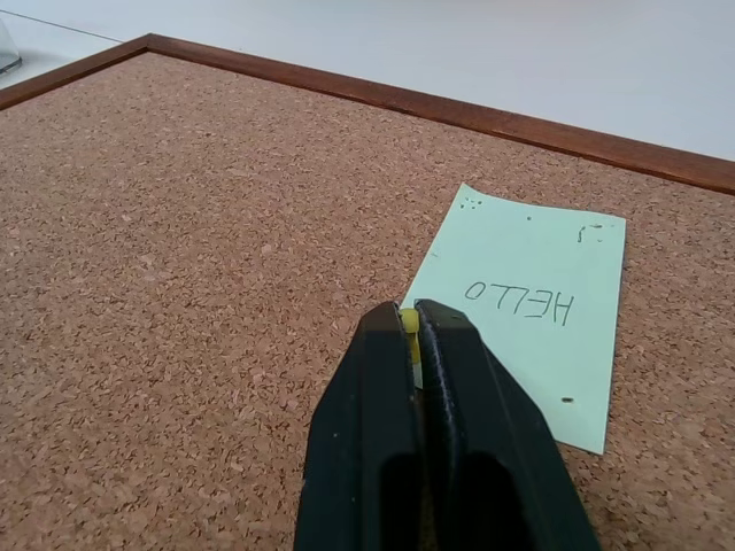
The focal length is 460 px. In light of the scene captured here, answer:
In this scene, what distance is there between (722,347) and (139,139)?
0.212 metres

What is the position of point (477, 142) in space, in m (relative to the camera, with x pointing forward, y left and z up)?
(0.176, -0.046, 0.052)

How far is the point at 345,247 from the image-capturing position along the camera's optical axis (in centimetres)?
13.6

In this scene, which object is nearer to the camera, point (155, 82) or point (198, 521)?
point (198, 521)

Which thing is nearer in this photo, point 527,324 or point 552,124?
point 527,324

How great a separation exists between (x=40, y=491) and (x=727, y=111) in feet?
0.937

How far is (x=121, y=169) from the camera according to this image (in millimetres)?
173

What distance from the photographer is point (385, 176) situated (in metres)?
0.163

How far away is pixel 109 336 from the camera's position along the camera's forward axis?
0.379ft

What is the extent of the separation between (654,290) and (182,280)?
0.130 metres

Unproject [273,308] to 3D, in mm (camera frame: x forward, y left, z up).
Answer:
(120, 23, -9)

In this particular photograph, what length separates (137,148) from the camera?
18.4cm

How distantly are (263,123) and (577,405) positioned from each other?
6.38 inches

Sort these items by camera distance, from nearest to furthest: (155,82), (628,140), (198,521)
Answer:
(198,521) → (628,140) → (155,82)

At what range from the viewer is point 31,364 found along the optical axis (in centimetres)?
11.0

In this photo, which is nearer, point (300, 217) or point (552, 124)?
point (300, 217)

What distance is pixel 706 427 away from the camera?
9.2 cm

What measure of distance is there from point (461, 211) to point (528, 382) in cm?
6.3

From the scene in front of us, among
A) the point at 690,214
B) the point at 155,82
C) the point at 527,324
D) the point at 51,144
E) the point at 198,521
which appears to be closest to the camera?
the point at 198,521

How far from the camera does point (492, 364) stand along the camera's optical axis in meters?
0.078

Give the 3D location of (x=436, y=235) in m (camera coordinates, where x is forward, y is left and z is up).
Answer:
(0.138, -0.024, 0.012)

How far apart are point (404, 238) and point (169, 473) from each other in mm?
87

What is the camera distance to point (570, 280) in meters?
0.121
